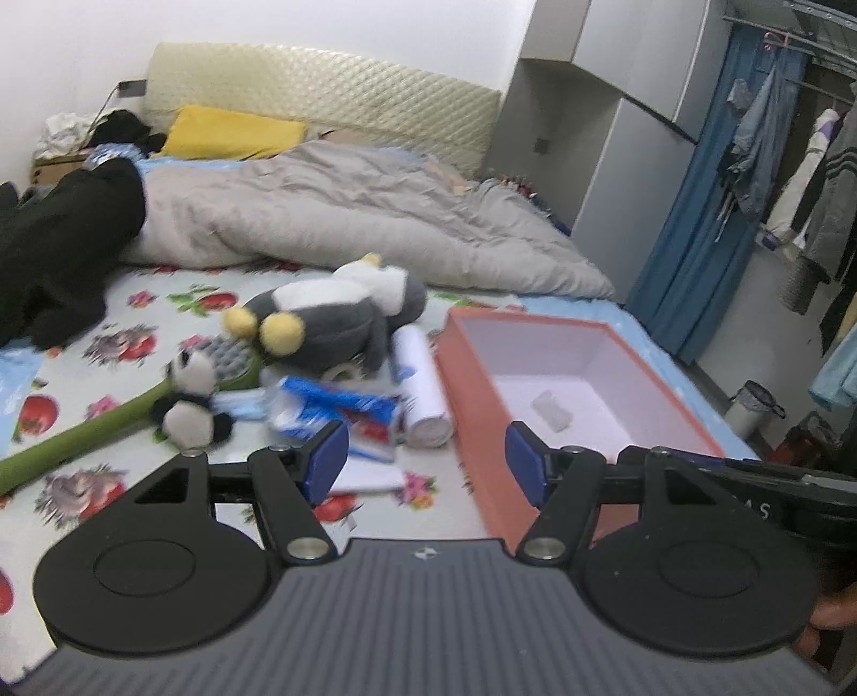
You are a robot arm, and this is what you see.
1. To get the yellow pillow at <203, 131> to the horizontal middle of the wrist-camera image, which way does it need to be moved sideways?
Right.
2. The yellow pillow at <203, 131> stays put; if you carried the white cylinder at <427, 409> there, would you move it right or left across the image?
Left.
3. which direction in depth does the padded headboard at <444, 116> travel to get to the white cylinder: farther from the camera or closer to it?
Closer.
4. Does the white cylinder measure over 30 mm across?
Yes.
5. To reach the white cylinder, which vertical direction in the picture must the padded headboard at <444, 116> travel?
Down.
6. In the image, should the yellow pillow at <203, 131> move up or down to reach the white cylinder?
Down.
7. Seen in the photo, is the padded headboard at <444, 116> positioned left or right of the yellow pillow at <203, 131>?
Right.
